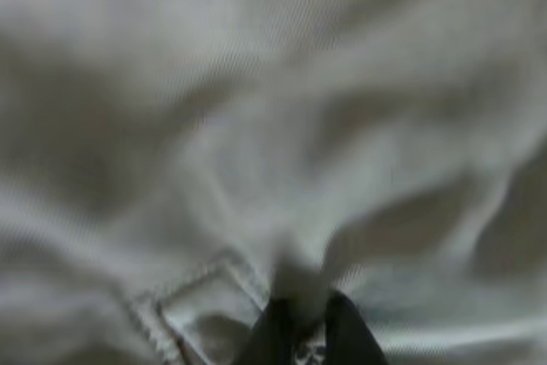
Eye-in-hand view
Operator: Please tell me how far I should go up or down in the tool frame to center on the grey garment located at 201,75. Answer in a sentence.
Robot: The TCP, moving up or down in the tool frame to center on the grey garment located at 201,75, needs to go 39 mm up.
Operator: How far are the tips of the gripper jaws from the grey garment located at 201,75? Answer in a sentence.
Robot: The fingertips are 49 mm from the grey garment located at 201,75.
